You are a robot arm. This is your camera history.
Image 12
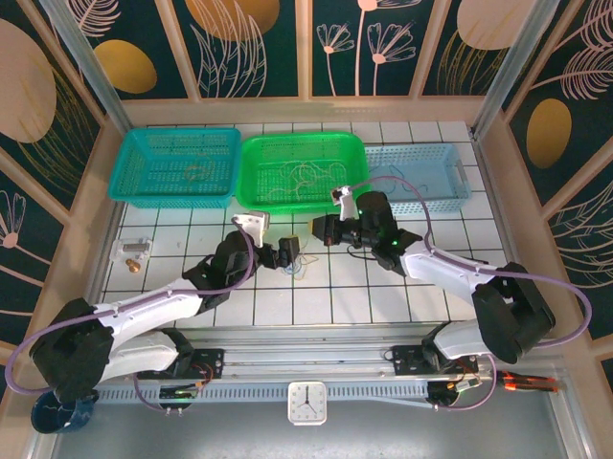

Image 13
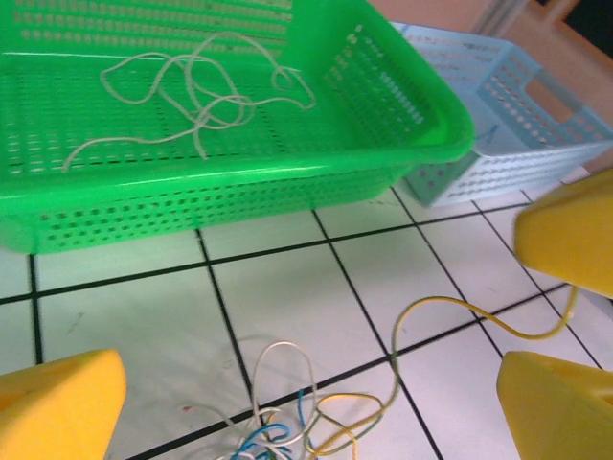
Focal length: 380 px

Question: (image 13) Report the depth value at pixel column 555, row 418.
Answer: approximately 7.5 cm

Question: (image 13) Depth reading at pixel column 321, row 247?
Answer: approximately 30.2 cm

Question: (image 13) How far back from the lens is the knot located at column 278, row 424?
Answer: approximately 21.2 cm

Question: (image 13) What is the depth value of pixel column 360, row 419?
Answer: approximately 23.2 cm

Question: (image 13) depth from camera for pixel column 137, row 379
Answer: approximately 20.3 cm

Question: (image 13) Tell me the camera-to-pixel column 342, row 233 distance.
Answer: approximately 31.8 cm

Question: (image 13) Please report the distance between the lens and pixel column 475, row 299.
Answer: approximately 32.6 cm

